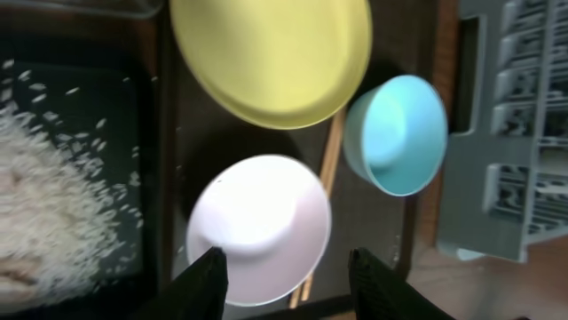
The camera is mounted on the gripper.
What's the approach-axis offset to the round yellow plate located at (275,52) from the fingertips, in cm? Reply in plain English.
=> In the pointing direction, the distance still to close between the jaws and the round yellow plate located at (275,52) is 20.7 centimetres.
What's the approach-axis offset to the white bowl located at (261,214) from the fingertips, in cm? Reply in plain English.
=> In the pointing direction, the distance still to close between the jaws and the white bowl located at (261,214) is 15.2 centimetres.
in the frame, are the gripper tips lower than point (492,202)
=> Yes.
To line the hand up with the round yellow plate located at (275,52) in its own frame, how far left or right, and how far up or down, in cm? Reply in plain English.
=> The in-plane displacement from the gripper axis to the round yellow plate located at (275,52) amounts to 1.0 centimetres left and 4.5 centimetres up.
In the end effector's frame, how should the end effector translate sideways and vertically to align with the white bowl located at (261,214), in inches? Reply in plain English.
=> Aligning the claw with the white bowl located at (261,214) in the gripper's frame takes 0.9 inches left and 3.7 inches down.
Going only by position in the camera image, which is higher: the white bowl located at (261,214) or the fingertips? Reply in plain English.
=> In the camera image, the white bowl located at (261,214) appears higher than the fingertips.
